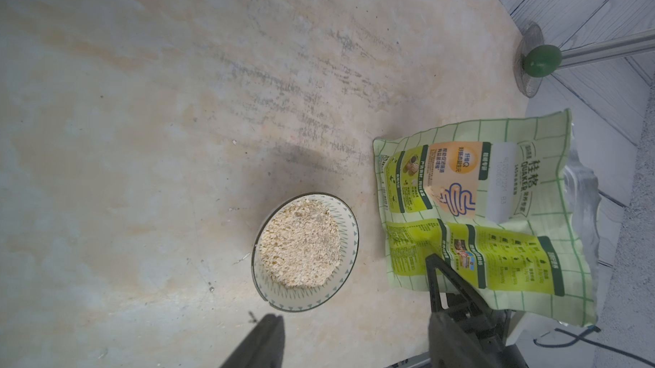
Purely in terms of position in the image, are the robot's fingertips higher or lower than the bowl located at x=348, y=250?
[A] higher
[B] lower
B
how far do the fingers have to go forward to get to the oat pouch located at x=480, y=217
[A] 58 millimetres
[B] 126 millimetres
B
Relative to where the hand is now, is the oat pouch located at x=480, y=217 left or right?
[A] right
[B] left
A
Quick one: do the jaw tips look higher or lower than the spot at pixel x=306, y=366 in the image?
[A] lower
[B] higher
B
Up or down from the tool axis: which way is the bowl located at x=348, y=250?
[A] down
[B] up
A
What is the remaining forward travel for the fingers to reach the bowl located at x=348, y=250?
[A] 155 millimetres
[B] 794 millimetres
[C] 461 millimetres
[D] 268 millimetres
A
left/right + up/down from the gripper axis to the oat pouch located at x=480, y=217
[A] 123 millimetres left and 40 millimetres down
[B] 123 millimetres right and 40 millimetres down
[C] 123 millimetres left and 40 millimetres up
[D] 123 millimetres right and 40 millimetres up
B
